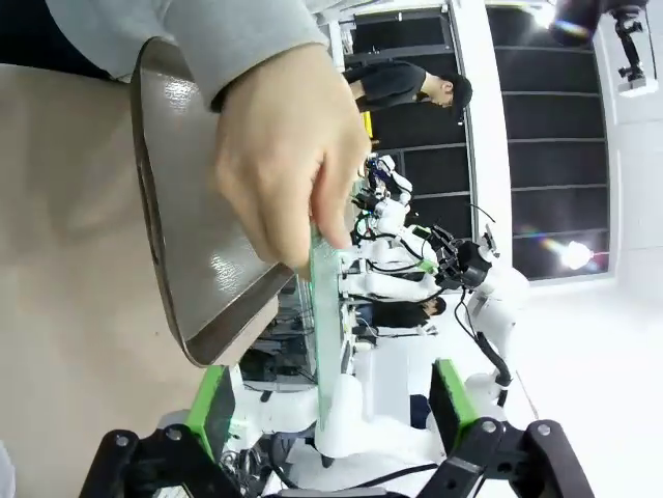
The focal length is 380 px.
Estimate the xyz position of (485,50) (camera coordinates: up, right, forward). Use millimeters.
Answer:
(3174, 2400, 4934)

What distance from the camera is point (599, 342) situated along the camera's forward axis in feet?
12.884

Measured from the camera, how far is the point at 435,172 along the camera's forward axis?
225.64 inches

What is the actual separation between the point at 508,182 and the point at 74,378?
237.34 inches

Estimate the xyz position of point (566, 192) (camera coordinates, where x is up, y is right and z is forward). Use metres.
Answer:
(0.976, 3.794, 5.196)

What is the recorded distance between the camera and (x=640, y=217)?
422.9 cm

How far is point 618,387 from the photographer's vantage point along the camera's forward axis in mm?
3115

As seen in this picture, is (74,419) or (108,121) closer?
(74,419)

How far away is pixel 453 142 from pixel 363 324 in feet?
12.016

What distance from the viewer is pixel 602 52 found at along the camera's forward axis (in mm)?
4218

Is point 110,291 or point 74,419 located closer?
point 74,419

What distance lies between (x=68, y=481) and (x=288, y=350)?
176.9cm

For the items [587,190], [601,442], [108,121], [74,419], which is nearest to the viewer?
[74,419]

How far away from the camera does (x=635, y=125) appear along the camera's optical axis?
3.942 m

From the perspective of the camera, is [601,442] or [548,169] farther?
[548,169]

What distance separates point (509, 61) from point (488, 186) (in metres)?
2.075

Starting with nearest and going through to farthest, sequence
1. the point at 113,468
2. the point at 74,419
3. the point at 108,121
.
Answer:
the point at 113,468
the point at 74,419
the point at 108,121

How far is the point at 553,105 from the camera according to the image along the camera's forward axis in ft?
16.101

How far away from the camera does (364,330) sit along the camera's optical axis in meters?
3.252

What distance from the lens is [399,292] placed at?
1.932m

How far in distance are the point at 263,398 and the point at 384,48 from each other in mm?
6099

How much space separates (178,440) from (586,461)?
3895 mm

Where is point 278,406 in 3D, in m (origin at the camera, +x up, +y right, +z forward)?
(-0.407, -0.144, 0.928)
